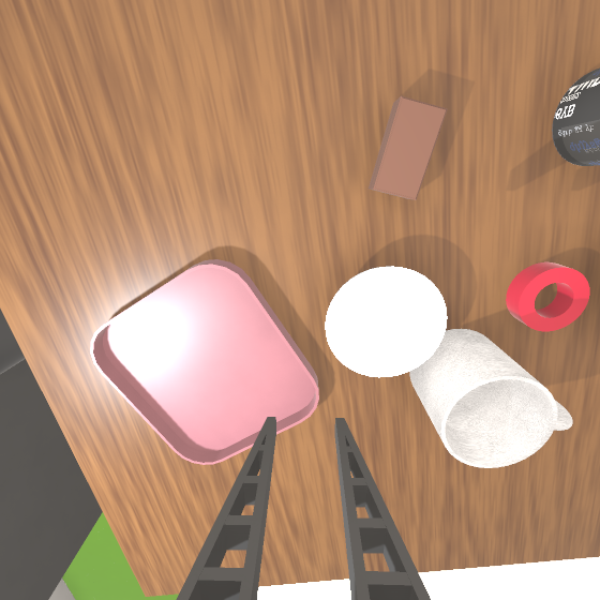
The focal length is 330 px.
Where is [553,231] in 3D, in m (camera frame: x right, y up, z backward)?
(0.215, 0.058, -0.278)

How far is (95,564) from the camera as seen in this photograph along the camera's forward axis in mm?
1405

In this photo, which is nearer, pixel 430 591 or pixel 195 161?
pixel 195 161

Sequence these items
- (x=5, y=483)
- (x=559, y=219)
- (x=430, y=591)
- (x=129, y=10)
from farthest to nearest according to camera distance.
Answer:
(x=430, y=591) > (x=5, y=483) > (x=559, y=219) > (x=129, y=10)

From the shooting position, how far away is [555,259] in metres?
0.285

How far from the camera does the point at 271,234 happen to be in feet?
0.925

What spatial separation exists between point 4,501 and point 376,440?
0.501 m

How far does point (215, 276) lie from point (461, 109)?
23.7cm

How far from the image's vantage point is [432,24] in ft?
0.757

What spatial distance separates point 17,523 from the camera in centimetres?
45.2

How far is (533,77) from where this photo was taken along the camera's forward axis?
0.789 ft

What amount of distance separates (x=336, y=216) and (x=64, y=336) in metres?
0.284

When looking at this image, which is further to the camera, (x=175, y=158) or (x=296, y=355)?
(x=296, y=355)

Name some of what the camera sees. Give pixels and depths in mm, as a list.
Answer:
- mug [490, 409]: 308 mm
- block [407, 147]: 236 mm
- tray [207, 363]: 322 mm
- bowl [386, 321]: 303 mm

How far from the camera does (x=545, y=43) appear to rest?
0.766 ft

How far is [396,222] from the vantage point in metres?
0.277

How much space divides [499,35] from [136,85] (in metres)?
0.266

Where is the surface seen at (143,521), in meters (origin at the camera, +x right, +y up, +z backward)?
(-0.193, -0.271, -0.402)
